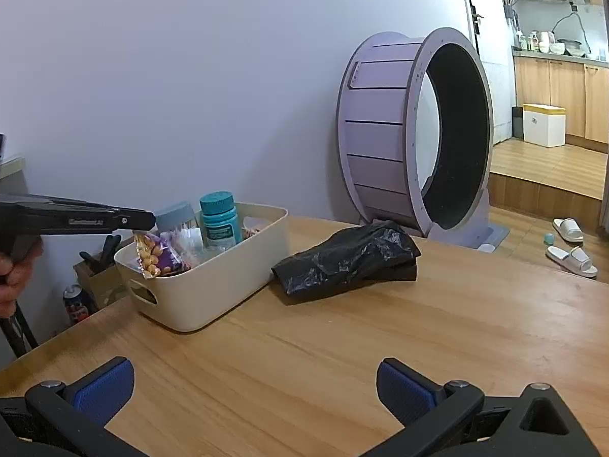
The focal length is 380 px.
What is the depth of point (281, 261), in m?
0.416
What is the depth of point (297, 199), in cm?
129.9
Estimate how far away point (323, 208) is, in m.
1.389
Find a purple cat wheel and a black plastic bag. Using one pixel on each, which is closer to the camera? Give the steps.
Purple cat wheel: pixel (386, 71), depth ≈ 100.1 cm
Black plastic bag: pixel (372, 252), depth ≈ 38.2 cm
Depths: 38.2 < 100.1
Answer: black plastic bag
